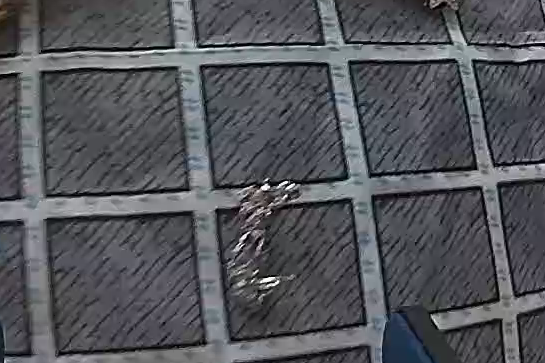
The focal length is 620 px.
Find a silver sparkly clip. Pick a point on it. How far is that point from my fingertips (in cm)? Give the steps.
Where the fingertips would meet: pixel (188, 310), depth ≈ 13.1 cm
Silver sparkly clip: pixel (252, 285), depth ≈ 15.4 cm
Ahead = object depth - fingertip depth = 15.4 - 13.1 = 2.3 cm
Right of the fingertips ≈ 1.6 cm
Down from the fingertips ≈ 0.0 cm
Total distance = √(ahead² + right² + down²) = √(2.3² + 1.6² + 0.0²) = 2.8 cm
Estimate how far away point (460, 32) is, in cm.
18.1
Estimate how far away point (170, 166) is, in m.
0.159
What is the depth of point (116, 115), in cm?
16.1
